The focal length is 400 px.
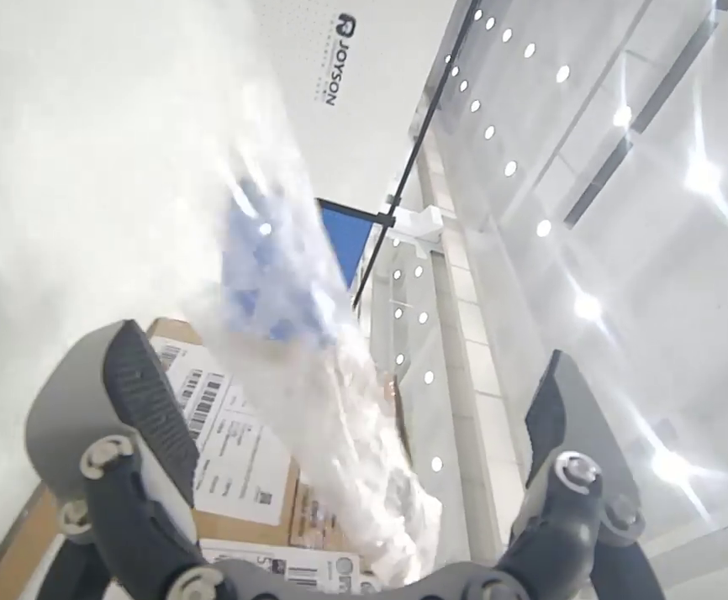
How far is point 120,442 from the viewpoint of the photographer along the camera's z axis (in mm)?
75

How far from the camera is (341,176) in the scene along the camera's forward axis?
2.39m

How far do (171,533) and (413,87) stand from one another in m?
2.32

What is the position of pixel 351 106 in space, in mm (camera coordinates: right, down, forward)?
(-65, -1001, 2142)

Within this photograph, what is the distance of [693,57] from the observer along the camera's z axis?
4596 mm

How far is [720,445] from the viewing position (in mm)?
3816

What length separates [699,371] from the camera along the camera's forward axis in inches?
163.68

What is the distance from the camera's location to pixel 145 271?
21.5cm

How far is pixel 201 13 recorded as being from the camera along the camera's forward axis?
209 millimetres

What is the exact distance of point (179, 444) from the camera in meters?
0.10

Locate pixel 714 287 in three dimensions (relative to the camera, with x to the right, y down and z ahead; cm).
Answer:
(367.3, -13.3, 420.3)

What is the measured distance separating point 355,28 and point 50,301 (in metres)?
2.18

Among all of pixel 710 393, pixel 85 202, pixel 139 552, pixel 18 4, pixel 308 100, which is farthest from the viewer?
pixel 710 393

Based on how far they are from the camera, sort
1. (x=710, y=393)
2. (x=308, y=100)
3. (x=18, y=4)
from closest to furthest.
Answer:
(x=18, y=4), (x=308, y=100), (x=710, y=393)

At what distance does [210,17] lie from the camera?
22.2 centimetres

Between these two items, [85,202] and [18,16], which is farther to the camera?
[85,202]

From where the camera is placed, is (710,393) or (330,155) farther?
(710,393)

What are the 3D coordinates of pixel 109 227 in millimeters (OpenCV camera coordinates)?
(-109, -32, 168)

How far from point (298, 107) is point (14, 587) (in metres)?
2.33

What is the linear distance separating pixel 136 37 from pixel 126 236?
82 millimetres

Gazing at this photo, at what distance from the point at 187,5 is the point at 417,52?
209.2 centimetres

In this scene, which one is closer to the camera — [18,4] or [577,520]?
[577,520]

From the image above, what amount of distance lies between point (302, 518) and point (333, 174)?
7.763 ft
